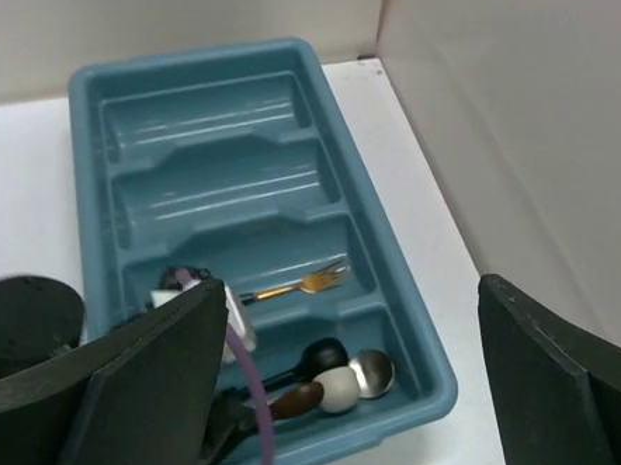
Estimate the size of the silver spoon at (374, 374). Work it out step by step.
Real span ≈ 4.5 cm
Opposite edges: (366, 350), (381, 394)
Span in pixels = √((381 - 366)² + (394 - 350)²) = 46 px
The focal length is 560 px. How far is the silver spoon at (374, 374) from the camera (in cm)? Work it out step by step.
Distance = focal length × real span / span in pixels = 560 × 4.5 / 46 = 54.8 cm
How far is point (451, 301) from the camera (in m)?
0.64
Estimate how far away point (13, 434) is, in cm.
6.2
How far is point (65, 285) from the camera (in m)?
0.30
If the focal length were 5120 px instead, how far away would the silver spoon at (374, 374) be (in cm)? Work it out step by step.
Distance = focal length × real span / span in pixels = 5120 × 4.5 / 46 = 500.9 cm
